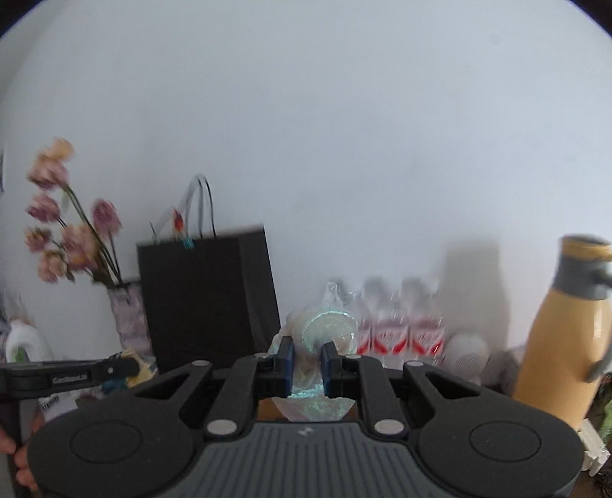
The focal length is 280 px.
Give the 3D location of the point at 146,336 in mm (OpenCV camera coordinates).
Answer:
(-351, 132, 541)

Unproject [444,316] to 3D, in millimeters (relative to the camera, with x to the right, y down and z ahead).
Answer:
(236, 71, 448)

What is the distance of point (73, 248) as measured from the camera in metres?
0.397

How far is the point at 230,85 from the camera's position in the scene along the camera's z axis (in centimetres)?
44.5

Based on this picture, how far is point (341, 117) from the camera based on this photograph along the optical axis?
1.355 ft

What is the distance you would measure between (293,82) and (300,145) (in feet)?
0.399

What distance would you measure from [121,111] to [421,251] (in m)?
0.778

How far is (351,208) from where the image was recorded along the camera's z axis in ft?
1.478

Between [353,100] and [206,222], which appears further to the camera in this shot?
[206,222]

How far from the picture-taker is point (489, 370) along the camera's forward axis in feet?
1.464

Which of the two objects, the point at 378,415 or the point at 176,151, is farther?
the point at 176,151

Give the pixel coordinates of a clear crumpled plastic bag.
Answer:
(325, 329)

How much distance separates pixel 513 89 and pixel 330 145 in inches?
13.84

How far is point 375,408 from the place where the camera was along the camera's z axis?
0.064 metres

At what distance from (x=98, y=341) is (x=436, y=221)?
3.392 feet

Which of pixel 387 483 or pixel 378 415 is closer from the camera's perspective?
pixel 387 483

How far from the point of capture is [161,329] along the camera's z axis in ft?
1.619

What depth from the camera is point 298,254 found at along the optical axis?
0.497 metres
